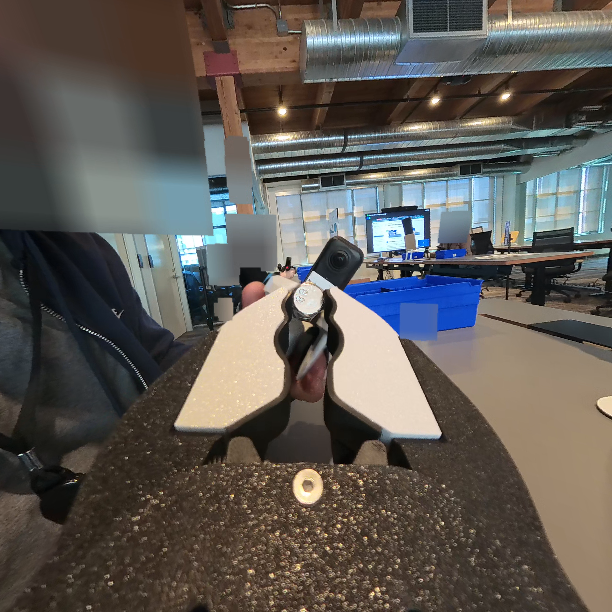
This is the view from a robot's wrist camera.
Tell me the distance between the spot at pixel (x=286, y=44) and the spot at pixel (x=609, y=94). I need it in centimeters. 567.5 cm
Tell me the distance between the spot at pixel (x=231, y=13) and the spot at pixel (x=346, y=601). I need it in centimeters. 392.5 cm
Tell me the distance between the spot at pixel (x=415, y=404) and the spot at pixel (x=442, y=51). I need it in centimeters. 335.7 cm
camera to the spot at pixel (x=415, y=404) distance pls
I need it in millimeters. 71 mm
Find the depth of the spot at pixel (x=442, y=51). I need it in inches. 88.8 in
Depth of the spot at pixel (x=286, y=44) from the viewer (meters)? 2.669 m
